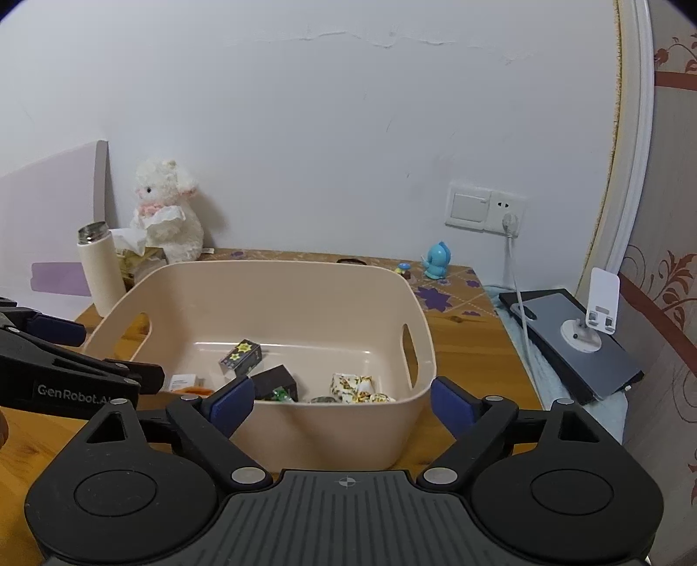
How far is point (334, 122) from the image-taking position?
1.805 ft

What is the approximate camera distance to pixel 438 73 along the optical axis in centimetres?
48.0

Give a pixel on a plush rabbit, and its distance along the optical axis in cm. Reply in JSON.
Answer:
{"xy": [170, 209], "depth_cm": 54.4}

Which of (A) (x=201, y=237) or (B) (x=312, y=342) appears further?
(A) (x=201, y=237)

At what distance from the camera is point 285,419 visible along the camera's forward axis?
0.664 ft

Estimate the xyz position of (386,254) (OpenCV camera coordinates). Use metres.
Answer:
(0.087, -0.112, 0.692)

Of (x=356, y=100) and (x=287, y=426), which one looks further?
(x=356, y=100)

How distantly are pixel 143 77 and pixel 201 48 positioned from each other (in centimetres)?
15.8

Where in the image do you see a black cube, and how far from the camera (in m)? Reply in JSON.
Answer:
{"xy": [277, 381], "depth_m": 0.324}

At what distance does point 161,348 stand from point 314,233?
418mm

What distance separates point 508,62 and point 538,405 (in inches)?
24.23

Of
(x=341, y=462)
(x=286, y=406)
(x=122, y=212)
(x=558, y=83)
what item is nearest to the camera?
(x=286, y=406)

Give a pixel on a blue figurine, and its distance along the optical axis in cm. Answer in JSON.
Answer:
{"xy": [437, 260], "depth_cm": 59.8}

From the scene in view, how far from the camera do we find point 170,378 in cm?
35.3

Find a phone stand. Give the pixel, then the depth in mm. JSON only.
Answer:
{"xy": [599, 314], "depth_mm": 452}

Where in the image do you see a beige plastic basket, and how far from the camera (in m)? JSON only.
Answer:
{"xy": [418, 322], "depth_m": 0.295}

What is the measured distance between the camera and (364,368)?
1.296 ft

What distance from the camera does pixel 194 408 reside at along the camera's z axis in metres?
0.08

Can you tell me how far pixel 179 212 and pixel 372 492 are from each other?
63.5cm

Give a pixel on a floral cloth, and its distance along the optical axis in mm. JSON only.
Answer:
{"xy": [353, 388], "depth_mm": 345}

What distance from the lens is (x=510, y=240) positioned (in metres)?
0.64

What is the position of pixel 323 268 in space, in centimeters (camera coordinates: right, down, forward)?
(-2.5, -4.3, 37.1)

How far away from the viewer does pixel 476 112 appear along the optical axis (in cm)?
51.4
